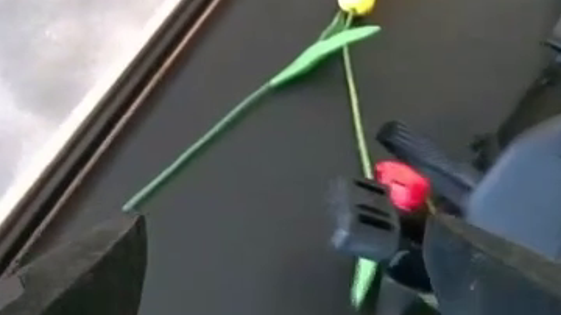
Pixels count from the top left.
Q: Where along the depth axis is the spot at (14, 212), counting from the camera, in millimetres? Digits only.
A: 393
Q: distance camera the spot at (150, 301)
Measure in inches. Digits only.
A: 14.8
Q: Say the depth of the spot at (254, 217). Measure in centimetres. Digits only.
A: 40.9
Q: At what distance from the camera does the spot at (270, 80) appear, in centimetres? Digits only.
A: 46.2
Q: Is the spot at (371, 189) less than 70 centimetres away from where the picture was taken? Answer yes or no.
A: Yes.
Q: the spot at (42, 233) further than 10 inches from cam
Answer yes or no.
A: Yes.
